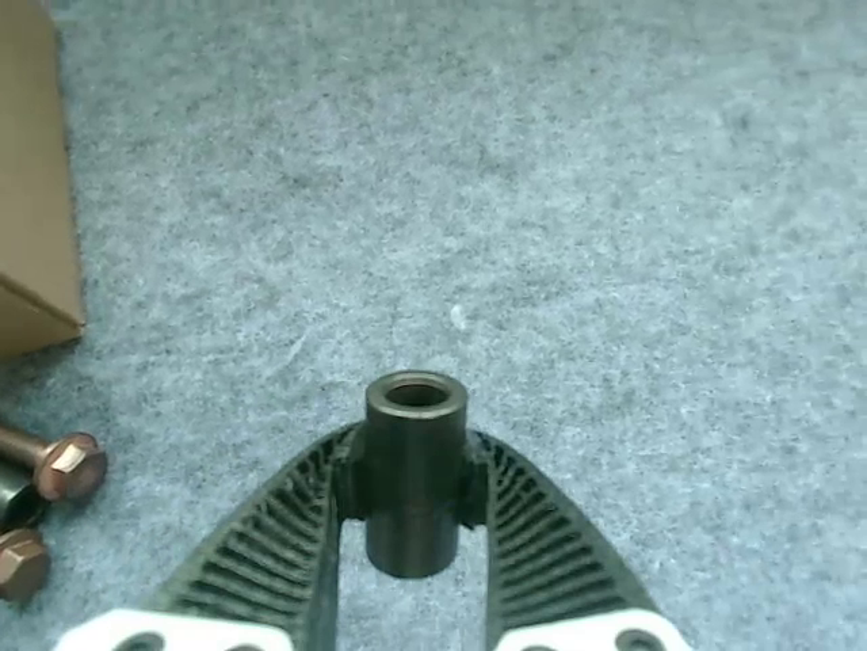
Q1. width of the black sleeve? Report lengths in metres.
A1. 0.02

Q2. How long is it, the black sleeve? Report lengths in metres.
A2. 0.04

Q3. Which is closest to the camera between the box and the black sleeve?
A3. black sleeve

